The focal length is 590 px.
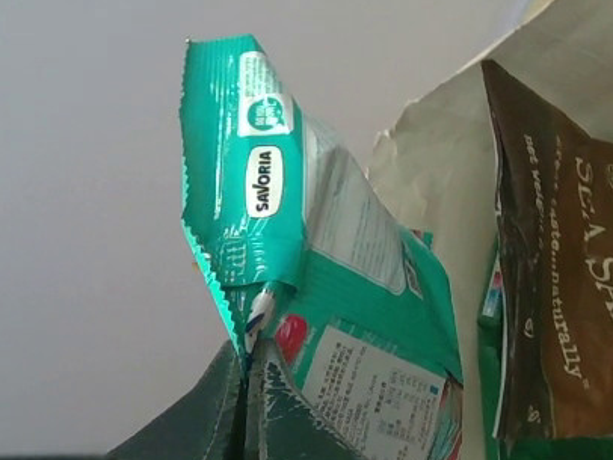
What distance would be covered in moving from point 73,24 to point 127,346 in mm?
276

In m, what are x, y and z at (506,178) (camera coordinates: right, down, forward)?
(0.089, -0.023, 0.265)

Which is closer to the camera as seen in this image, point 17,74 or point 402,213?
point 402,213

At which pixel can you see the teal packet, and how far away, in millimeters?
(314, 251), 154 millimeters

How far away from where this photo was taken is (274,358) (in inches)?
5.06

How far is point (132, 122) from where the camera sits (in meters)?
0.453

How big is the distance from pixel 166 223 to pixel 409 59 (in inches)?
11.04

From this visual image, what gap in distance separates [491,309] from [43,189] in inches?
13.06

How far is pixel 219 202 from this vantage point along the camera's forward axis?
14.8 cm

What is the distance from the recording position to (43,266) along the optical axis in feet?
1.494

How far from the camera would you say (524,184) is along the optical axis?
268mm

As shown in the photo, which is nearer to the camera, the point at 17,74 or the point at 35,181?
the point at 17,74

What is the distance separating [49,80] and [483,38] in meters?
0.428

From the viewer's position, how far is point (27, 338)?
0.470m

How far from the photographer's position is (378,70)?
22.06 inches

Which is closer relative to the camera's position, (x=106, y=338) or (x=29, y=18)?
(x=29, y=18)

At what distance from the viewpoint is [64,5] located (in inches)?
15.66

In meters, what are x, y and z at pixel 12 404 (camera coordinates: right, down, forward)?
(-0.251, 0.150, 0.483)
